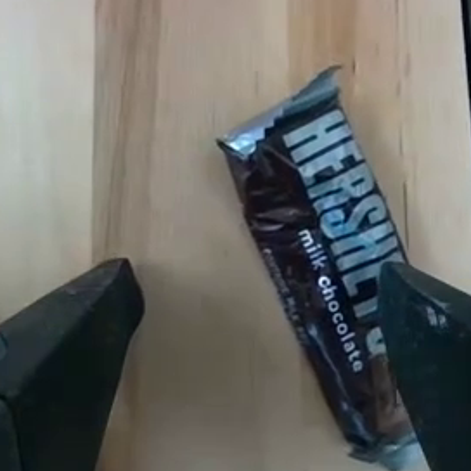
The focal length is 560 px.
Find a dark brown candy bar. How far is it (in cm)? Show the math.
Pixel: (303, 229)
Edge pixels: (277, 106), (408, 460)
Apparent span = sqrt((408 - 277)^2 + (460 - 106)^2) = 377 px
Actual span: about 7.9 cm
Depth = focal length * actual span / apparent span = 560 * 7.9 / 377 = 11.7 cm
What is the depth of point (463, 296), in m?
0.088
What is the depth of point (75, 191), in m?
0.114
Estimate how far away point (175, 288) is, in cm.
11.8
